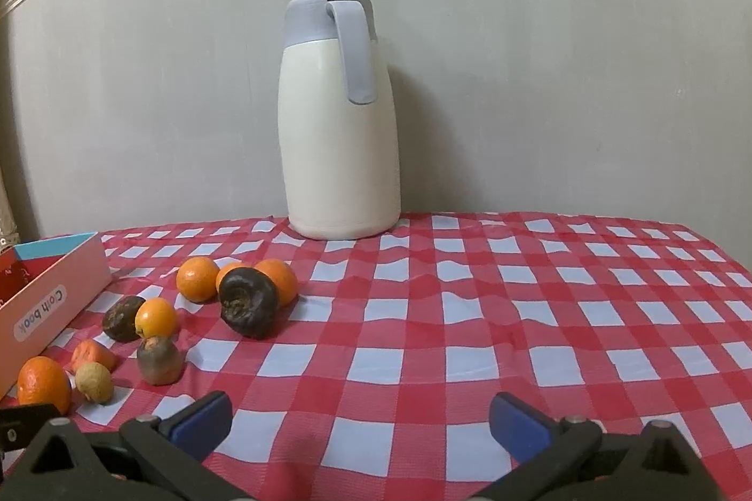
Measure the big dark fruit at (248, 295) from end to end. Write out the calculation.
Real span ≈ 4.3 cm
Edge pixels: (237, 331), (257, 271)
Apparent span = √((257 − 237)² + (331 − 271)²) = 63 px
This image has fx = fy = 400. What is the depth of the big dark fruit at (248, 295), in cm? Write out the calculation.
Depth = focal length × real span ÷ apparent span = 400 × 4.3 ÷ 63 = 27.3 cm
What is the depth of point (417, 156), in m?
0.479
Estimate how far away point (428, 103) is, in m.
0.444
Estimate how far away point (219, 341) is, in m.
0.263
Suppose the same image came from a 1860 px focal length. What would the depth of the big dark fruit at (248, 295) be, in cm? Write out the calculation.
Depth = focal length × real span ÷ apparent span = 1860 × 4.3 ÷ 63 = 127.0 cm
